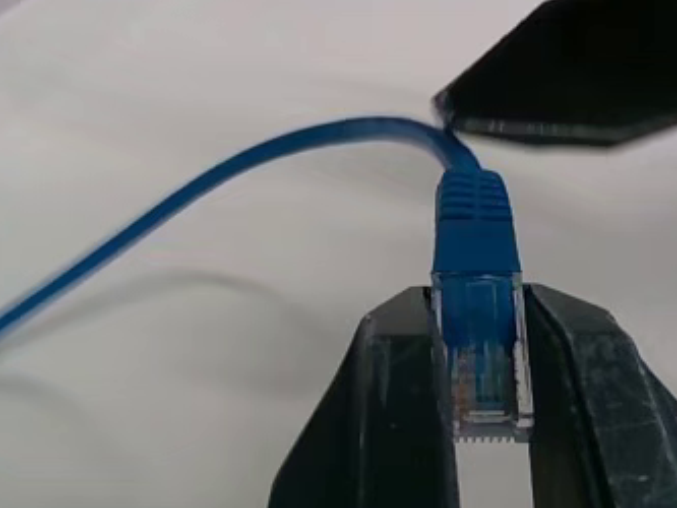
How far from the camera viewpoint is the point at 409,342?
0.08 metres

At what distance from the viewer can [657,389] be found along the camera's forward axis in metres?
0.07

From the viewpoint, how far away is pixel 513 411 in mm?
89

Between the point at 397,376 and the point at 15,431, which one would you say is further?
the point at 15,431

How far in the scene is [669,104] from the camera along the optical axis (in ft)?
0.42

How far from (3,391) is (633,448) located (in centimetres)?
17.6

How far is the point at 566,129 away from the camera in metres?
0.13

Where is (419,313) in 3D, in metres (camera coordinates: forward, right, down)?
(0.087, 0.009, 0.007)

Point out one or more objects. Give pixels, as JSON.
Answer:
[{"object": "blue cable", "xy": [476, 273]}]

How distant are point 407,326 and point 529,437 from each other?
21 mm

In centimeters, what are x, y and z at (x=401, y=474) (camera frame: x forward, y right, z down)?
(6.4, 0.5, 1.8)

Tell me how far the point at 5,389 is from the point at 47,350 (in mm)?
15

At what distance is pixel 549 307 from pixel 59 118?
264 mm

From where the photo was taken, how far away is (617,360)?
7.6cm

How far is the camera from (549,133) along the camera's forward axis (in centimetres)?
13.2

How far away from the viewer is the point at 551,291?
94 mm

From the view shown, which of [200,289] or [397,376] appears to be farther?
[200,289]
